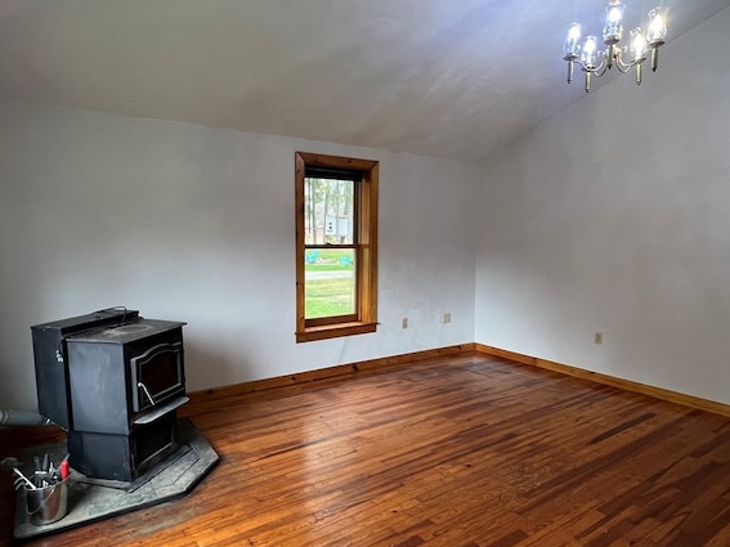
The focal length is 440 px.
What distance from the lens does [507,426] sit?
3171 millimetres

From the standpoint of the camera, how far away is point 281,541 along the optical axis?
75.9 inches

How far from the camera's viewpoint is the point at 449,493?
91.0 inches

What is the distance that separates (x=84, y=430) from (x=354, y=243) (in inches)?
113

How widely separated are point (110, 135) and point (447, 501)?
3173 mm

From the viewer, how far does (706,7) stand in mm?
3334

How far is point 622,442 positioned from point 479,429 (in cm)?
91

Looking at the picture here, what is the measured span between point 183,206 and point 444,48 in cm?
223

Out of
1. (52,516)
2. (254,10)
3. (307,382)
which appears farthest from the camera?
(307,382)

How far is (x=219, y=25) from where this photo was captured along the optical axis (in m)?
2.50

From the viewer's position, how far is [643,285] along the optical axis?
3.90 meters

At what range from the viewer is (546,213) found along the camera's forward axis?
462 centimetres

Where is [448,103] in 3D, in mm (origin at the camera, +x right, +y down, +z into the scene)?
(723, -1474, 3887)

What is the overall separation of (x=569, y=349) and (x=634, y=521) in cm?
252

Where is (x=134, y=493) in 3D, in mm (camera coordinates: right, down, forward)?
(-1178, 1124, 2220)

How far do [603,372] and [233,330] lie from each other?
11.1 feet

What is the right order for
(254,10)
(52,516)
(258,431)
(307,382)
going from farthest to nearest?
(307,382)
(258,431)
(254,10)
(52,516)

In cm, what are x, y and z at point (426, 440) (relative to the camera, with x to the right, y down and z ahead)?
(41, 110, 292)

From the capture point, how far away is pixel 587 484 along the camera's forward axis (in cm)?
241

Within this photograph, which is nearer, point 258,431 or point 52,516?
point 52,516

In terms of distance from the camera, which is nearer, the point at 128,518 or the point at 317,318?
the point at 128,518

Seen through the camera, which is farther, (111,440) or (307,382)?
(307,382)

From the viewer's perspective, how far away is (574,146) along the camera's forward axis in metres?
4.34
